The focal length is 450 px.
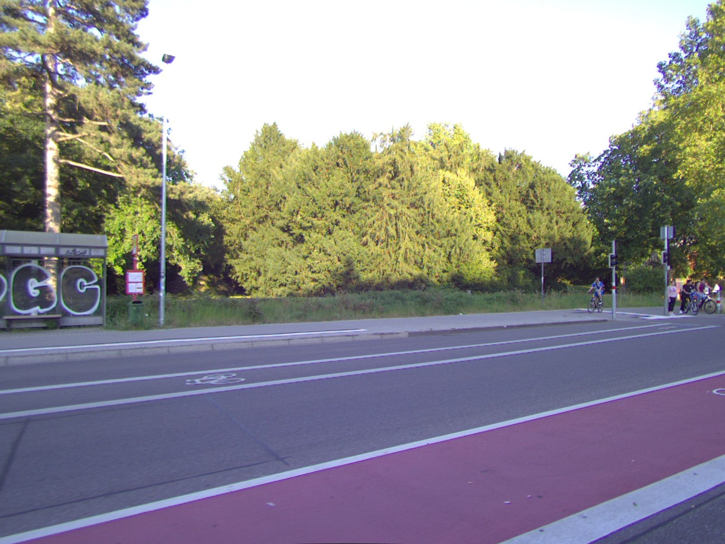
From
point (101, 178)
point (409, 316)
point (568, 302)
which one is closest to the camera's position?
point (409, 316)

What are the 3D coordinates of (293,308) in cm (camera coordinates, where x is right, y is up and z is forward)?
(-273, -140, 1772)

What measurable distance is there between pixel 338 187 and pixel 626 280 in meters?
28.8

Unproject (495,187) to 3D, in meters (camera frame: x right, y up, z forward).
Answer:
(14.31, 8.84, 48.66)

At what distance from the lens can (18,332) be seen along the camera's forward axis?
40.8 feet

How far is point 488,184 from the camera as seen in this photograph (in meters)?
52.2

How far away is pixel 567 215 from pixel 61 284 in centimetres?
4414

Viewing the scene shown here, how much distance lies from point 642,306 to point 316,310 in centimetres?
1988

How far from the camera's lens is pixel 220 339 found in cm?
1098

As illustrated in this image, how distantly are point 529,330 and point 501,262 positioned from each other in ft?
107

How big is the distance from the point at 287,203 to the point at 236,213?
432 inches

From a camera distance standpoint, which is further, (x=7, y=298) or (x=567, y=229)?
(x=567, y=229)

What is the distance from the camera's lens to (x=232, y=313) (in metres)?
16.2

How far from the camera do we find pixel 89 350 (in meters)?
9.41

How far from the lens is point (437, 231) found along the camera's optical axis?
4274 cm

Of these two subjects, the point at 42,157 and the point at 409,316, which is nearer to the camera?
the point at 409,316

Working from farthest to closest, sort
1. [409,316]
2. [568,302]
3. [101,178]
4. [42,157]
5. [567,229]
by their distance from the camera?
[567,229], [101,178], [42,157], [568,302], [409,316]

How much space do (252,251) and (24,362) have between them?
120ft

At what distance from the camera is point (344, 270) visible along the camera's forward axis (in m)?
39.5

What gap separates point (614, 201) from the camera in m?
55.2

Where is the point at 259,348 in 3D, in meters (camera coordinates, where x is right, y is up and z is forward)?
(-2.48, -1.76, 10.63)

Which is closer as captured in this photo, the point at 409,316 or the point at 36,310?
the point at 36,310

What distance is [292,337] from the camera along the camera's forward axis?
12.0m
